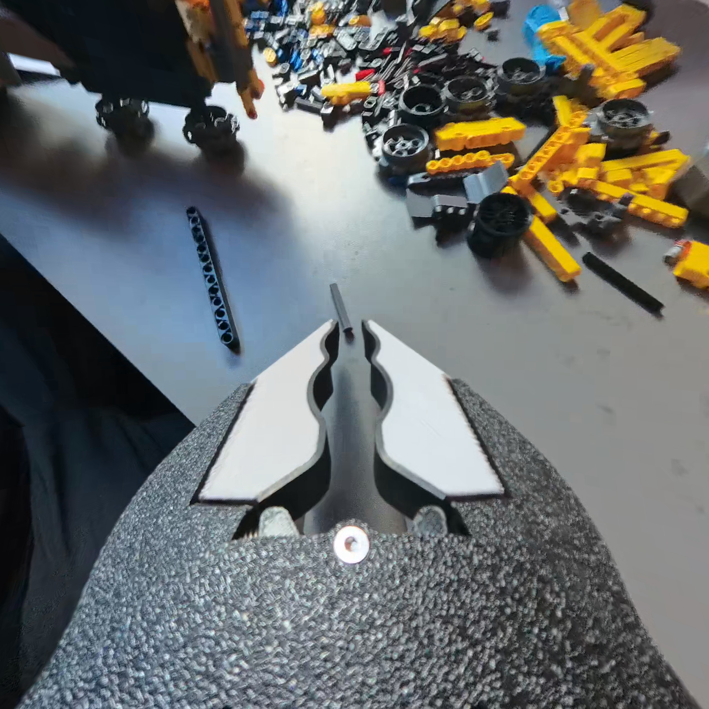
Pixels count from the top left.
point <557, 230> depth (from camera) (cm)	18
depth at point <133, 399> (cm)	32
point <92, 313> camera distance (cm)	18
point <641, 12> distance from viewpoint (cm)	22
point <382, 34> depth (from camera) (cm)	24
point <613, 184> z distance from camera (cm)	18
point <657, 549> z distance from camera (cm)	13
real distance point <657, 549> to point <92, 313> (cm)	31
